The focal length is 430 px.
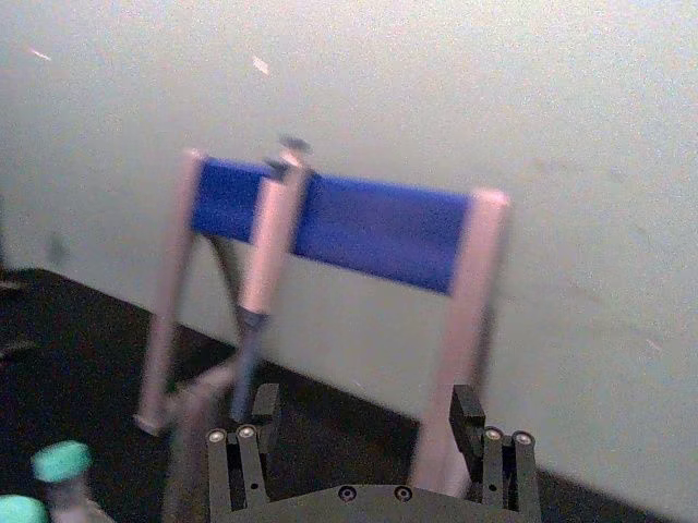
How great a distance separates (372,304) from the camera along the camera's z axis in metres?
0.467

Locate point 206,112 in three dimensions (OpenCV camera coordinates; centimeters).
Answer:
(-16.9, -18.0, 51.6)

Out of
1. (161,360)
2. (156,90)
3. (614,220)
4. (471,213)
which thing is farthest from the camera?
(156,90)

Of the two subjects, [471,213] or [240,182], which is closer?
[471,213]

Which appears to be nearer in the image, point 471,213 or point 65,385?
point 471,213

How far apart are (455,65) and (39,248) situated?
80.2 cm

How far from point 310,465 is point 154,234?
403mm

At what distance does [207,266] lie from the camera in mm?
581

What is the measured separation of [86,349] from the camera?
1.810ft

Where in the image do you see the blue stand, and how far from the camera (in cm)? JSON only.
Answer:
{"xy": [360, 229], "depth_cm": 31.7}

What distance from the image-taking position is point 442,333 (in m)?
0.436

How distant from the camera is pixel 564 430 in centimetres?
39.7

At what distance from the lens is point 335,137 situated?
0.438 meters

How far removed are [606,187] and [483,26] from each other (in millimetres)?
163

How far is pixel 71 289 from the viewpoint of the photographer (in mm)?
718

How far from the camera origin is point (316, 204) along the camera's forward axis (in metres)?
0.334

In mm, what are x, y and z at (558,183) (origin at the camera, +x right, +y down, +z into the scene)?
(174, -64, 350)

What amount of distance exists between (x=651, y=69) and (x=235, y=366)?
1.612ft
